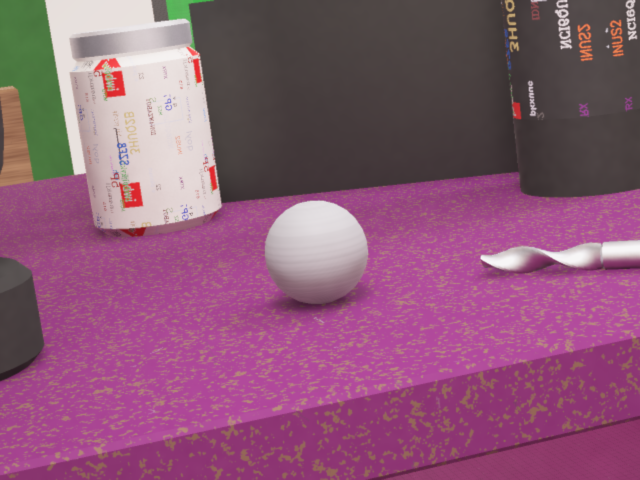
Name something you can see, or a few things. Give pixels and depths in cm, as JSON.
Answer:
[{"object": "jar", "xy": [144, 129], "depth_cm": 69.2}]

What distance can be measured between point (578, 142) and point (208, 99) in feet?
0.770

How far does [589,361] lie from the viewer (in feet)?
1.351

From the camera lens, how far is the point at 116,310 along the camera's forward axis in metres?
0.540

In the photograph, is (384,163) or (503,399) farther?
(384,163)

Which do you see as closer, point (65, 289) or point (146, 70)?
point (65, 289)

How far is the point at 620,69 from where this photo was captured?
2.108 feet

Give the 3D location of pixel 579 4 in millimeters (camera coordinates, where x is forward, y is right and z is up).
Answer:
(635, 126, 115)

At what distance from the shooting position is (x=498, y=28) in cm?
74.3

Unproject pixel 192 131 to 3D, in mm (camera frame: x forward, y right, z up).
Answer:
(706, -69, 59)

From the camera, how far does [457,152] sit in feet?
2.497

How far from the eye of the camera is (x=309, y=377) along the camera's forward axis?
16.21 inches

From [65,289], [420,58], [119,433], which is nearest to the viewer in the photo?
[119,433]

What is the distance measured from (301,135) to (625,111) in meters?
0.205

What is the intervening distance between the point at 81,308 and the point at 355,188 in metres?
0.260

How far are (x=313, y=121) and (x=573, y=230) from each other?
0.233 meters

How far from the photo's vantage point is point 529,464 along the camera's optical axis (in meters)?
2.816

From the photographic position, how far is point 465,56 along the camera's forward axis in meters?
0.749
